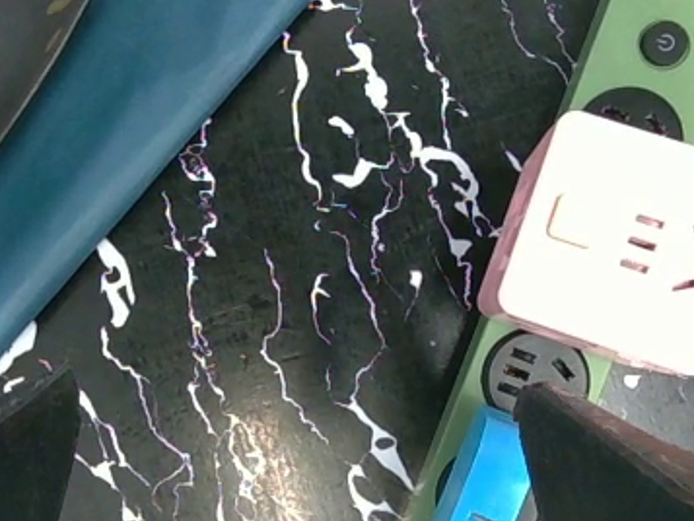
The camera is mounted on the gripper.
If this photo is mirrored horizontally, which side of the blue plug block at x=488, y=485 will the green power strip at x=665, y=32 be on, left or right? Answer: Left.
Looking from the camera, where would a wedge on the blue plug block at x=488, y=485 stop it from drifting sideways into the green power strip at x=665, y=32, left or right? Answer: Right.
